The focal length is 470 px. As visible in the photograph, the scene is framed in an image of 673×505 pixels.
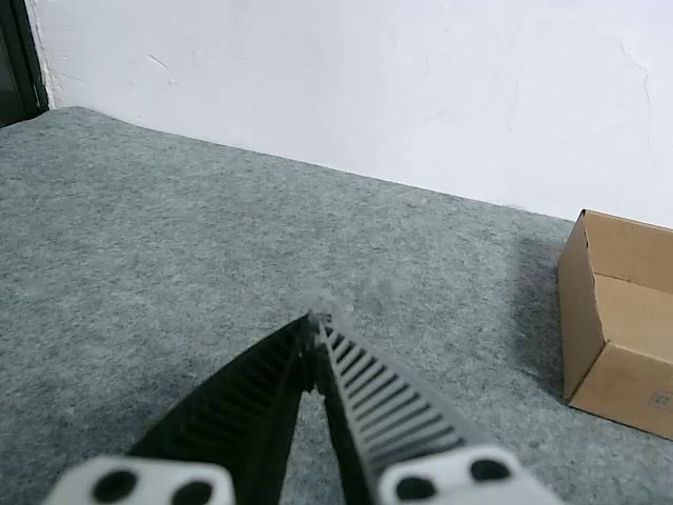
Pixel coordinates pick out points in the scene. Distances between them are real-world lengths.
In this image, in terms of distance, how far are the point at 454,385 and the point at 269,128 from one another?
311mm

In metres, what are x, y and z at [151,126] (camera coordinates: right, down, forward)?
(-0.195, -0.133, 0.503)

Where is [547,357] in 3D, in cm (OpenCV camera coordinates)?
(13.0, 6.4, 29.4)

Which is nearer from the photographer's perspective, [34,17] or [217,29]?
[217,29]

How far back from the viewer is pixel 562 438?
248mm

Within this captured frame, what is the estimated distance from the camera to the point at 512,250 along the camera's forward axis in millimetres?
387

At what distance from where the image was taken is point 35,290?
0.960 feet

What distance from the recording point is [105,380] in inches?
9.73

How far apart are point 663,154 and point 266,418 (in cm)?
42.4

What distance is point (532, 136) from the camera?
0.41 m

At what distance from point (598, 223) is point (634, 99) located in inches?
4.36

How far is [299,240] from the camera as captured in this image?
0.37 metres

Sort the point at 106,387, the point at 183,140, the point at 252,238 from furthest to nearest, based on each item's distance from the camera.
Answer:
the point at 183,140, the point at 252,238, the point at 106,387

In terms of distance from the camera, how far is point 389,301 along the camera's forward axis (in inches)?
12.62

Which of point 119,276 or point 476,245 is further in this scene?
point 476,245

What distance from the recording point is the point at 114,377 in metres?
0.25

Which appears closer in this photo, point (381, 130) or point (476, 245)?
point (476, 245)

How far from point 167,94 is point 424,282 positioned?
32.4cm

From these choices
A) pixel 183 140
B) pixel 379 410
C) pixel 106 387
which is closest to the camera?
pixel 379 410

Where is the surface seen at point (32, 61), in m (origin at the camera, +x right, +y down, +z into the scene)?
(-0.306, -0.193, 0.477)

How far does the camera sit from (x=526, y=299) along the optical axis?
0.34 meters

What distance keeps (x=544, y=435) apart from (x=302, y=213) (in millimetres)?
242

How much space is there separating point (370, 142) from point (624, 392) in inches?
11.55
